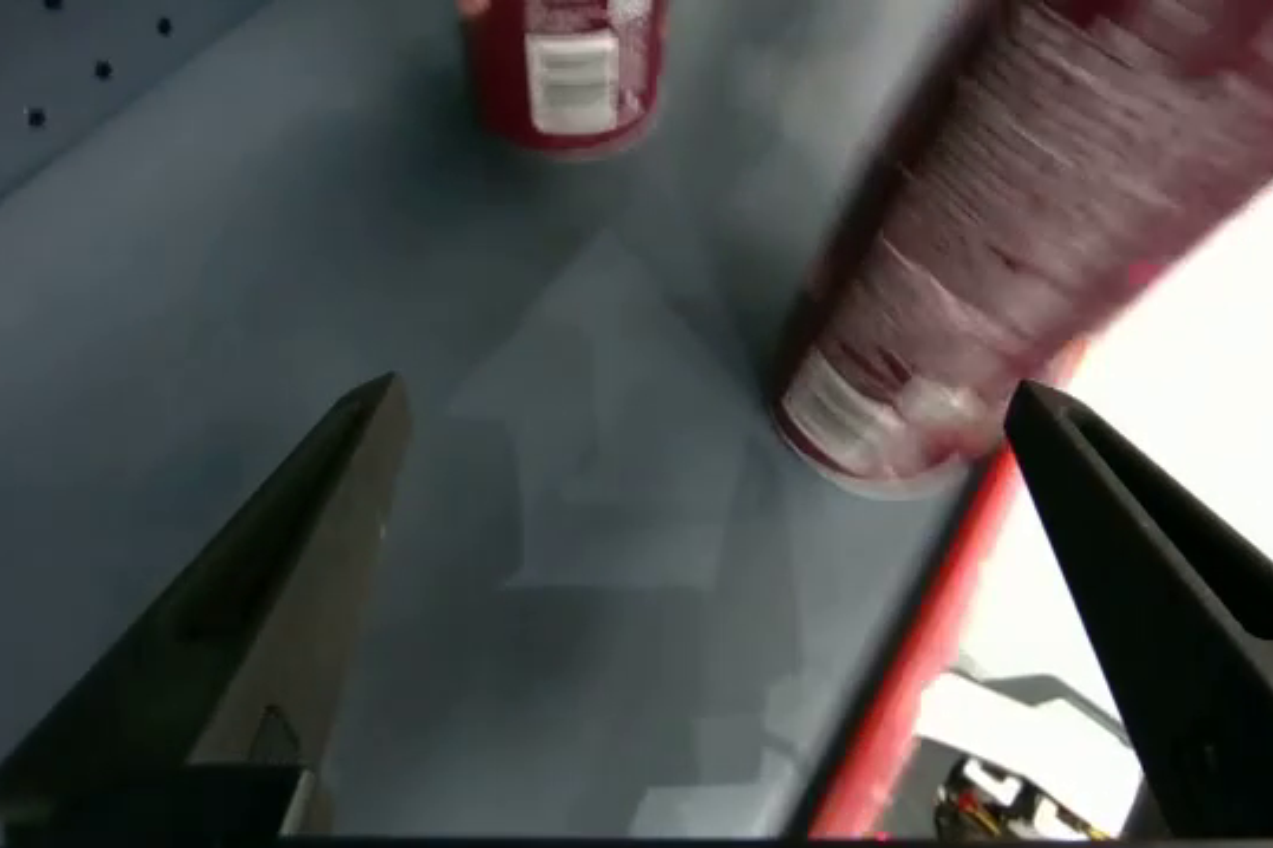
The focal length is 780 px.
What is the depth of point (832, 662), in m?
0.20
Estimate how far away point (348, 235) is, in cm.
24.2
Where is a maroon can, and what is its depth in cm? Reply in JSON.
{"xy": [565, 55], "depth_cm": 22.1}
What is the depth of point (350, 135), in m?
0.26
